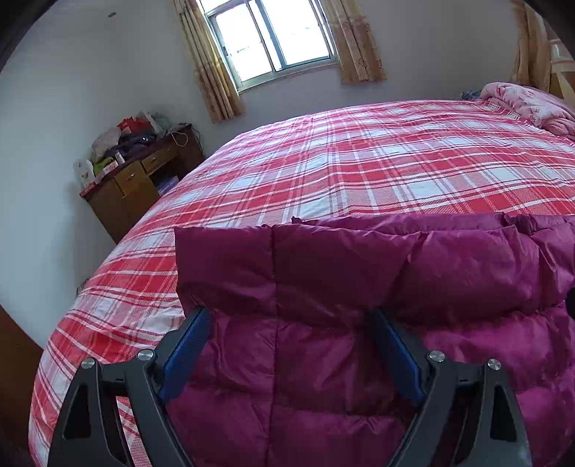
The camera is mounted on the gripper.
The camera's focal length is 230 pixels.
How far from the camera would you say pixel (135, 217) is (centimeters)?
138.2 centimetres

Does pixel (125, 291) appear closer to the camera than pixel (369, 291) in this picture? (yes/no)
No

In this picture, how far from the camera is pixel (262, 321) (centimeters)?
10.7 centimetres

